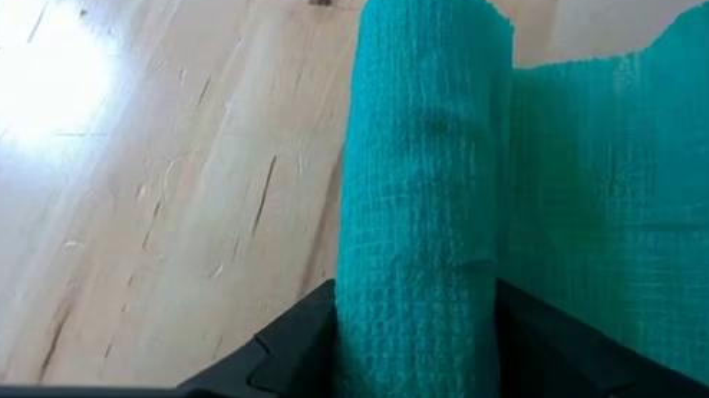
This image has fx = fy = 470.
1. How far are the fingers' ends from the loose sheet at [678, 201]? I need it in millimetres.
66 millimetres.
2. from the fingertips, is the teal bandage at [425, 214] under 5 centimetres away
Yes.
